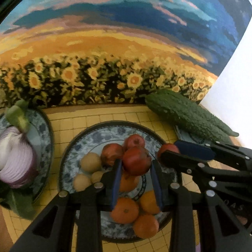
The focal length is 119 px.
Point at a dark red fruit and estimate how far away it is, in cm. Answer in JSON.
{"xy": [136, 158], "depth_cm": 11.0}
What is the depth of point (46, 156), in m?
0.129
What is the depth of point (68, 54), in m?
0.118
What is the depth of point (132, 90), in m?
0.214
